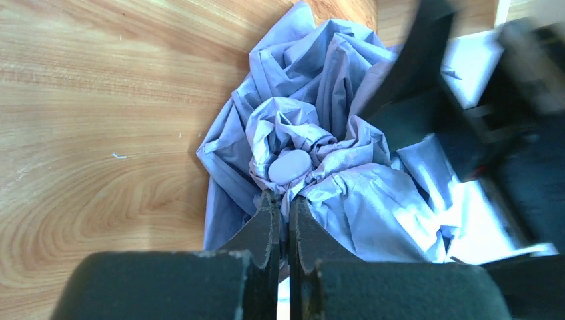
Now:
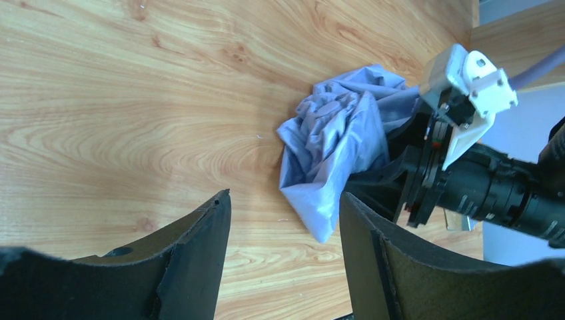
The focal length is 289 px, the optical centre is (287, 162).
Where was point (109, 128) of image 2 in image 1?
out of view
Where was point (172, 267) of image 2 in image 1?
on the gripper
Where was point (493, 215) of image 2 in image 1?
moved
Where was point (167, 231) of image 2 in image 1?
on the gripper
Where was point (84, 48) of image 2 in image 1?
out of view
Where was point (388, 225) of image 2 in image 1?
on the gripper
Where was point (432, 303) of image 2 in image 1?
on the gripper
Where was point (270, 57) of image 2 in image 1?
out of view
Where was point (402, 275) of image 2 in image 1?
on the gripper
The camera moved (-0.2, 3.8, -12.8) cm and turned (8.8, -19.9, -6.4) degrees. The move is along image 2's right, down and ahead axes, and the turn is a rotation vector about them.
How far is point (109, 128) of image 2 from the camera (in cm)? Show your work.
Match in image 1: out of view, so can't triangulate
Depth ≈ 20.0 cm
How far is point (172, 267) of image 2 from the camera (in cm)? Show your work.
Match in image 1: it moves with the camera, so can't triangulate
Depth ≈ 7.0 cm
